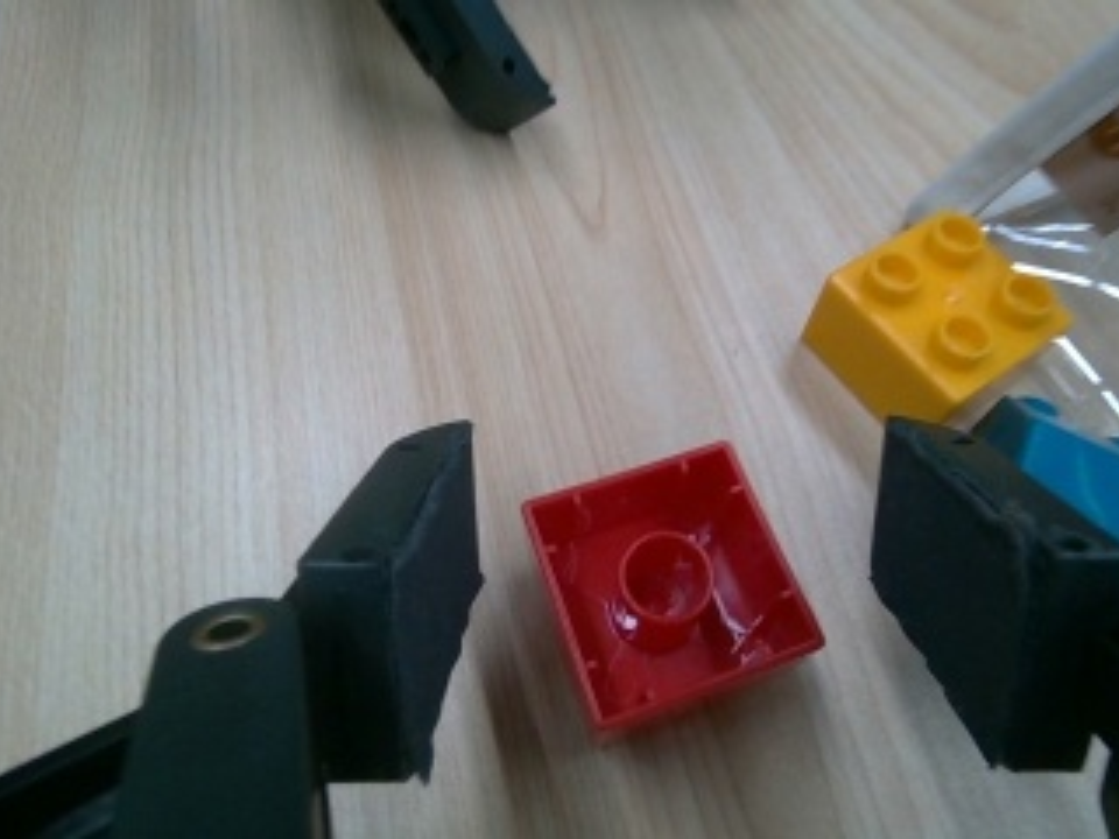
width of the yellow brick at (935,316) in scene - 3.5 cm.
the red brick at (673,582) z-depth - 11.4 cm.
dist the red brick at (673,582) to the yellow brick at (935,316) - 6.4 cm.
